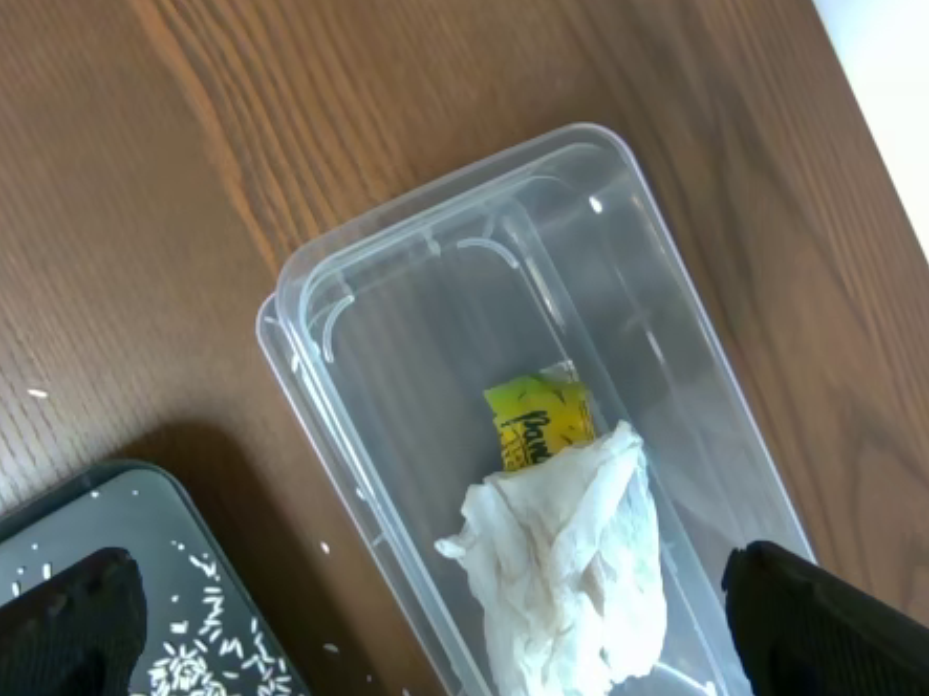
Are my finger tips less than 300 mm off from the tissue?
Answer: Yes
